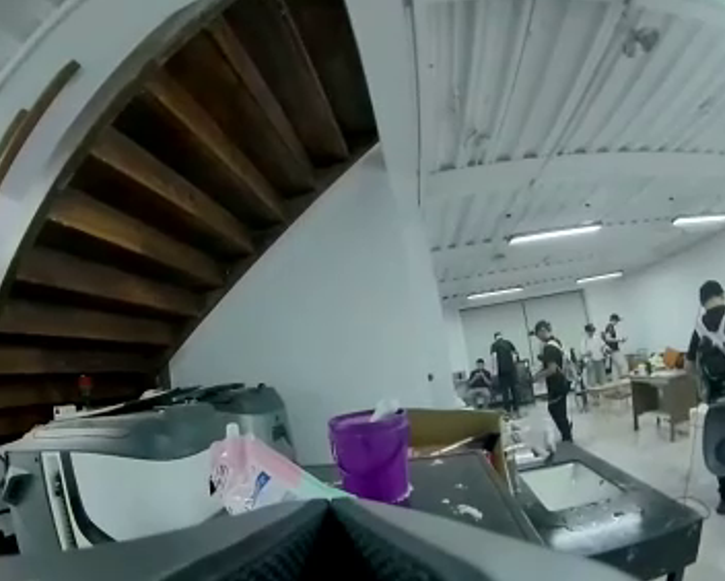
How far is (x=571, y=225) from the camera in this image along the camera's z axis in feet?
11.28

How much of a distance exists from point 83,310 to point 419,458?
1.66 m

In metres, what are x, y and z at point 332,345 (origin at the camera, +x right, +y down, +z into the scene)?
(-0.173, 0.316, 1.787)

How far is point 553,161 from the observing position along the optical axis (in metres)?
2.45

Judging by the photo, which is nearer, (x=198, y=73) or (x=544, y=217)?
(x=198, y=73)

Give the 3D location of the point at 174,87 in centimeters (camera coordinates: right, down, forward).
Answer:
(-63.9, -75.2, 92.7)

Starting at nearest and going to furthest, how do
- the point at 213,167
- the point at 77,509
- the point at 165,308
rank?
the point at 77,509
the point at 213,167
the point at 165,308

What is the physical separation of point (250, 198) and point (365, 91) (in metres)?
0.85

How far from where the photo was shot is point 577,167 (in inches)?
98.25

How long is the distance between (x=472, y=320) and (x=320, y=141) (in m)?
3.54

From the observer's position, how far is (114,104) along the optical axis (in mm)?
746

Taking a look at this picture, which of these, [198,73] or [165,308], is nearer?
[198,73]

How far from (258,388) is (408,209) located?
1.59 m

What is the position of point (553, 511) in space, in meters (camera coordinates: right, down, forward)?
(0.629, 0.668, 0.756)

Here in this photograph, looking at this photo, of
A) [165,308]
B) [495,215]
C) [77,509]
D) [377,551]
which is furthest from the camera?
[495,215]

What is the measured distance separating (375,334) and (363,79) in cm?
138.6

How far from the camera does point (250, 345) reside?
1.82 meters

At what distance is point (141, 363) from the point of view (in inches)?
68.09

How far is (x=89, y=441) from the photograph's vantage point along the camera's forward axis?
507 mm

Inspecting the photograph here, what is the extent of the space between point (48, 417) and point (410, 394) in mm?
2149

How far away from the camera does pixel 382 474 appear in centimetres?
51.5

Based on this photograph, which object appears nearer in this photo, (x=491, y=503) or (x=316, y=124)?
(x=491, y=503)

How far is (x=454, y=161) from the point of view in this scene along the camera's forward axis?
2457 mm
